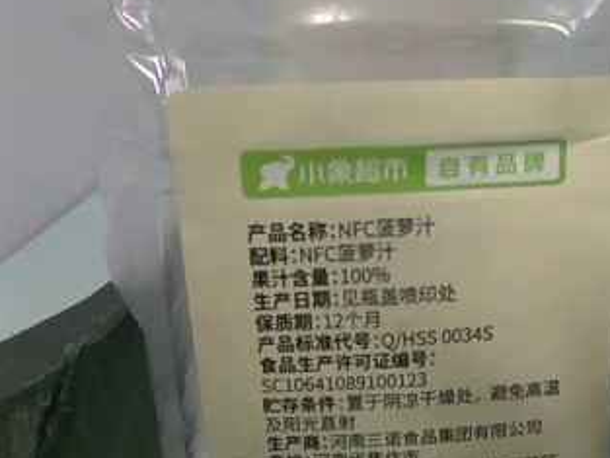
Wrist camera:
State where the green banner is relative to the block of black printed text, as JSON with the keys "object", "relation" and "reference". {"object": "green banner", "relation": "above", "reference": "black printed text"}
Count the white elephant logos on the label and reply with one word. One
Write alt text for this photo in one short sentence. A clear plastic package bears a cream label with a green banner and Chinese text describing NFC pineapple juice.
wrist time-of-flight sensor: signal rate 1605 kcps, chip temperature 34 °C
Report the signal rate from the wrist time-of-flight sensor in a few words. 1605 kcps
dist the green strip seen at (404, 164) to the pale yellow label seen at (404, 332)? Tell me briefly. Roughly 2.1 cm in a straight line.
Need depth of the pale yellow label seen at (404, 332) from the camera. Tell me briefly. Estimated at 9.4 cm.
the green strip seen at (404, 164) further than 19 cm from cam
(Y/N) N.
